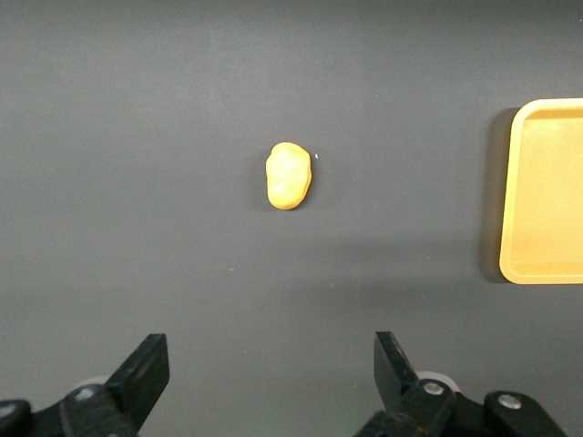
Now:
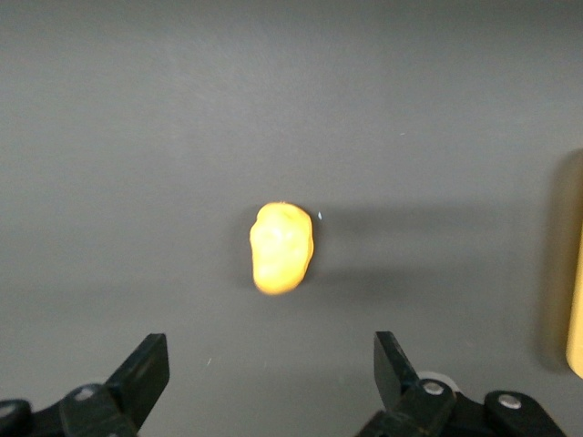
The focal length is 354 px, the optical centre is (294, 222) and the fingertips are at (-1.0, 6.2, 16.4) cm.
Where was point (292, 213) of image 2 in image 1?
[296, 149]
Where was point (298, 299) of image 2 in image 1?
[300, 219]
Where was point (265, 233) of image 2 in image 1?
[277, 162]
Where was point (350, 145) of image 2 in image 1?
[338, 103]
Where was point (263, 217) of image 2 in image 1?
[276, 151]
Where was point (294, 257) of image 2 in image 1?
[298, 179]
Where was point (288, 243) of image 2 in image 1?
[293, 169]
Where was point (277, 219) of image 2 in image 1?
[285, 152]
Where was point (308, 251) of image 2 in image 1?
[307, 176]
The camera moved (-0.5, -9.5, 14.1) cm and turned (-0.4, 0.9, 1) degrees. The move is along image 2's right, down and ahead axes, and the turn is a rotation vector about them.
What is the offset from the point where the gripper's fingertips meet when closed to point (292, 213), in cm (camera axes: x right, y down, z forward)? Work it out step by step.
Same point in image 1: (296, 149)
Lens distortion: small
With the camera's turn undone = (296, 149) rotated by (0.4, -0.9, -1) degrees = (289, 146)
Parallax in y = 146 - 213 = -67 px
Pixels from centre = 146 - 222 = -76 px
Depth = (focal length * move down - pixels from centre * move ahead) / parallax = (354 * (-9.5) - (-76) * 14.1) / (-67) = (-3363 - (-1071.6)) / (-67) = -2291.4 / (-67) = 34.2 cm
Right of the camera = (x - centre x) * depth / focal length = (292 - 294) * 34.2 / 354 = -0.2 cm
Down from the camera = (y - centre y) * depth / focal length = (213 - 222) * 34.2 / 354 = -0.9 cm
From the fingertips = (right, down, depth) - fingertips = (-0.2, -0.9, 34.2) - (-1.0, 6.2, 16.4) = (0.8, -7.1, 17.8) cm
Would closing now pinch that exact spot? no
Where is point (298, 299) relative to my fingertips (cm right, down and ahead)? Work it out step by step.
Same point in image 1: (300, 219)
Lens distortion: small
With the camera's turn undone = (300, 219) rotated by (0.4, -0.9, -1) degrees = (294, 216)
Parallax in y = 216 - 299 = -83 px
Pixels from centre = 216 - 222 = -6 px
Depth = (focal length * move down - pixels from centre * move ahead) / parallax = (354 * (-9.5) - (-6) * 14.1) / (-83) = (-3363 - (-84.6)) / (-83) = -3278.4 / (-83) = 39.5 cm
Right of the camera = (x - centre x) * depth / focal length = (298 - 294) * 39.5 / 354 = 0.4 cm
Down from the camera = (y - centre y) * depth / focal length = (299 - 222) * 39.5 / 354 = 8.6 cm
From the fingertips = (right, down, depth) - fingertips = (0.4, 8.6, 39.5) - (-1.0, 6.2, 16.4) = (1.4, 2.4, 23.1) cm
Would closing now pinch that exact spot? no
